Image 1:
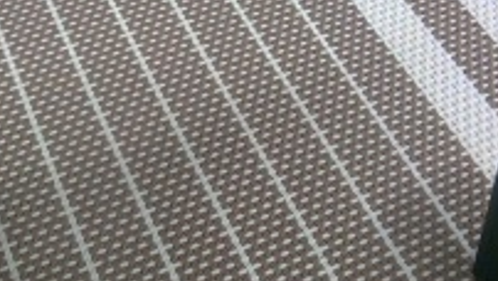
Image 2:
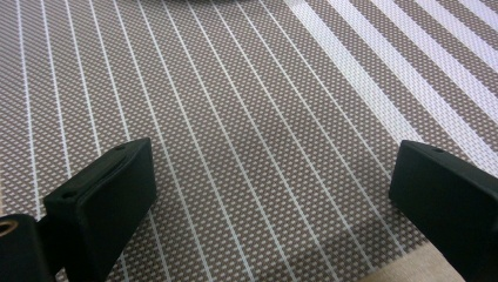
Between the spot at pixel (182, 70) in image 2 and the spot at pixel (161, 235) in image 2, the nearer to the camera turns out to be the spot at pixel (161, 235) in image 2.
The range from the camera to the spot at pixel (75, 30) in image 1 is 11.6 centimeters.
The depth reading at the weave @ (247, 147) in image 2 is 10.7 centimeters.
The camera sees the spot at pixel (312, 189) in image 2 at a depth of 9.9 centimeters.
